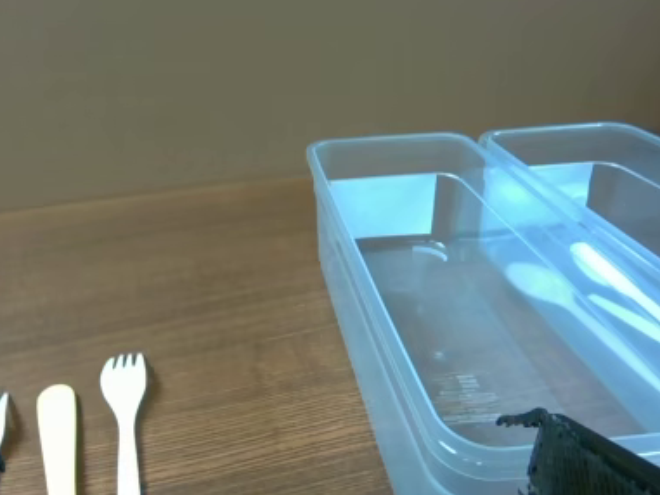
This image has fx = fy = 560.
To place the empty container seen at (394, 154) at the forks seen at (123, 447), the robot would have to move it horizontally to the left in the image.
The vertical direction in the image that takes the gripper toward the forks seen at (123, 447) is down.
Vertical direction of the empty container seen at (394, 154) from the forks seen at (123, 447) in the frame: up
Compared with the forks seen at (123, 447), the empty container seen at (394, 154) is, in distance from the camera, farther.
